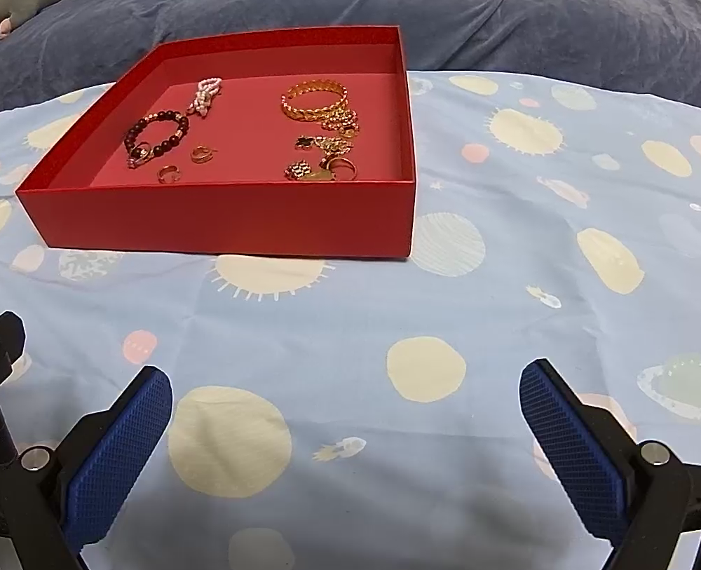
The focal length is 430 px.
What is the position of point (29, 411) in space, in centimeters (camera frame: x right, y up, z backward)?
(-15.9, -6.9, -16.6)

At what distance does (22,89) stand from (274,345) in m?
1.075

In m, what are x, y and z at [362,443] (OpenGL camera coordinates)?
(0.005, -0.064, -0.166)

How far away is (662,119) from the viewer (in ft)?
1.094

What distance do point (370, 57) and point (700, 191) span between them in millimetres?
320

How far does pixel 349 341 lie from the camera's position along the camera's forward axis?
198 millimetres

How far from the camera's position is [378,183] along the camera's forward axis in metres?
0.188

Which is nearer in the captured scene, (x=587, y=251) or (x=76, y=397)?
(x=76, y=397)

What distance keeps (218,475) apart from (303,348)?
2.74 inches

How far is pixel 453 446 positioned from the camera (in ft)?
0.535

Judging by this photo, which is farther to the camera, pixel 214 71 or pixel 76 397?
pixel 214 71

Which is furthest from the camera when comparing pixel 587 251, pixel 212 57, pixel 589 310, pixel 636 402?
pixel 212 57

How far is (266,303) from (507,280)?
0.409 ft

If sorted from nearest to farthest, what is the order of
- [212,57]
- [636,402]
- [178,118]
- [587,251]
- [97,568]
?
[97,568] < [636,402] < [587,251] < [178,118] < [212,57]

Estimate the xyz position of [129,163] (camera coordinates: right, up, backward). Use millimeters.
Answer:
(-169, 90, -289)

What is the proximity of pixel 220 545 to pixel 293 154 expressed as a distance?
247mm

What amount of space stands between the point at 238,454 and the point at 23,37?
1156 mm

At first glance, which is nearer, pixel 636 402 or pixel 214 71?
pixel 636 402

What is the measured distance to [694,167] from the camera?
28.3 cm

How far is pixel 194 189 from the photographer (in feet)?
0.644

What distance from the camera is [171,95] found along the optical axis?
371 millimetres

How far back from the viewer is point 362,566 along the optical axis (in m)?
0.133

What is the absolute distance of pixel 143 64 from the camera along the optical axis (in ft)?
1.081
